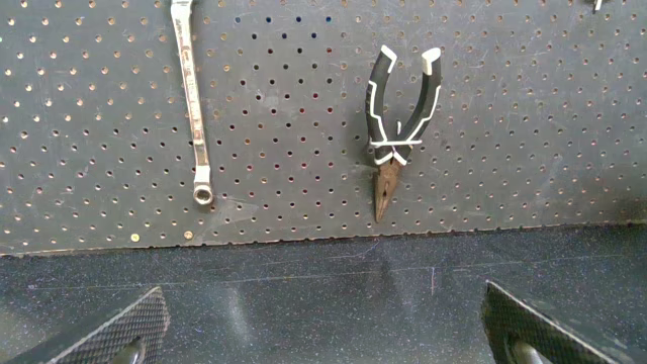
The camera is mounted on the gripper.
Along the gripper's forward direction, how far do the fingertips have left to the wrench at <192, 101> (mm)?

207 mm.

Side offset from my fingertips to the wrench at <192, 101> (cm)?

Left 12.1 cm.

